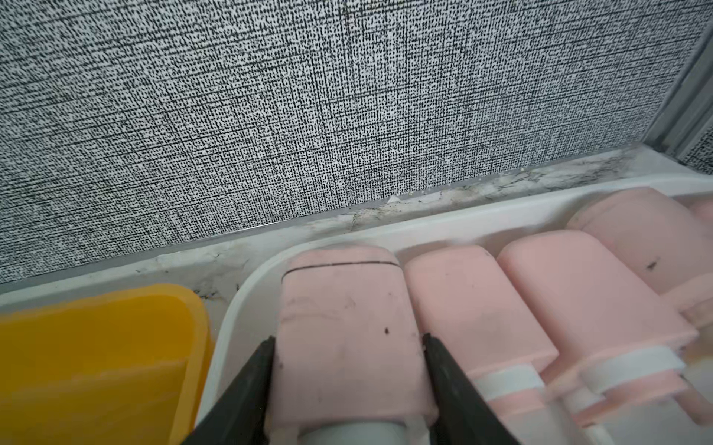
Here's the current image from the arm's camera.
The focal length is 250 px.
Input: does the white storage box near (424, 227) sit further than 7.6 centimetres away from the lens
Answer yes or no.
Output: yes
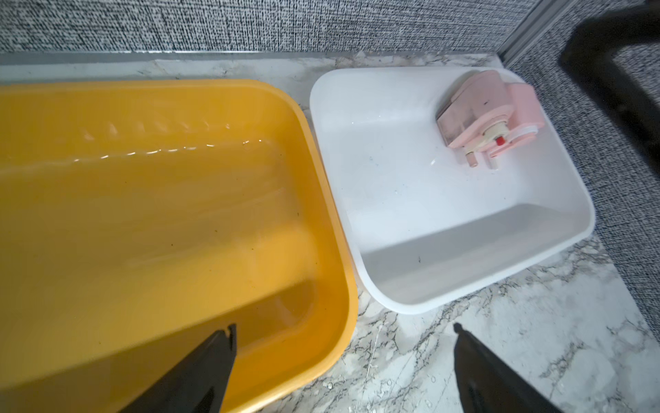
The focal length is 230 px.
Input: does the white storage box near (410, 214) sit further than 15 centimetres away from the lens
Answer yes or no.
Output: yes
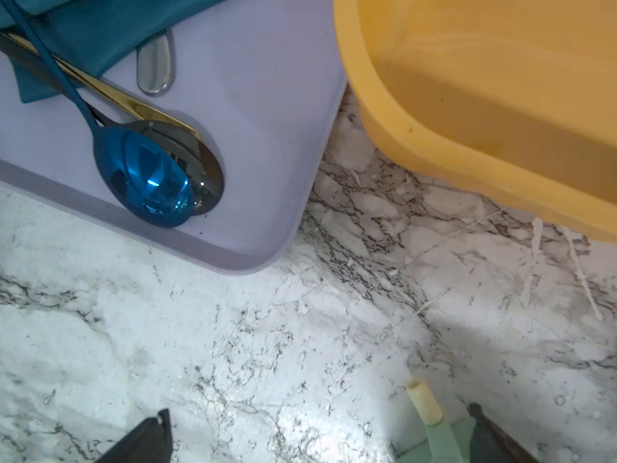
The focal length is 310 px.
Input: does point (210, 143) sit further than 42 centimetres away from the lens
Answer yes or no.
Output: no
